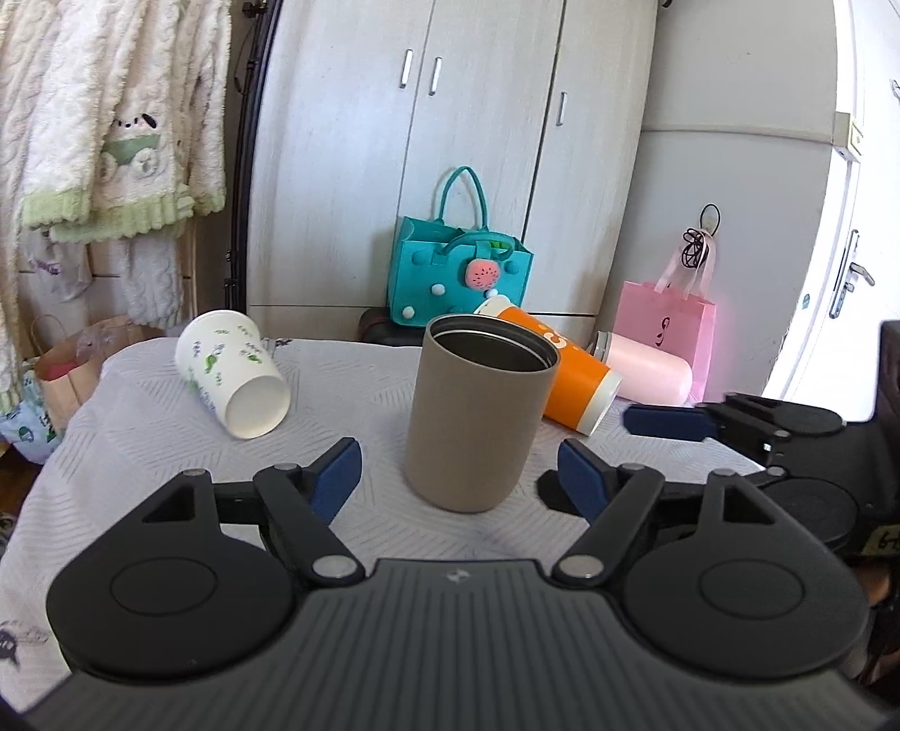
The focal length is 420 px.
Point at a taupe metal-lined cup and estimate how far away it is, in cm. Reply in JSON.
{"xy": [473, 416], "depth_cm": 20.9}
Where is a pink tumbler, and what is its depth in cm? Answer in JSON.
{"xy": [647, 369], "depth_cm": 40.0}
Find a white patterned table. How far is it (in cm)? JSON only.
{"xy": [141, 450], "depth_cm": 21.8}
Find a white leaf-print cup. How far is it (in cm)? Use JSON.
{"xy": [231, 374], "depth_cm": 24.3}
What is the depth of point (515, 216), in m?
1.081
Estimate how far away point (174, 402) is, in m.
0.271
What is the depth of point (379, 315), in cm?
97.9
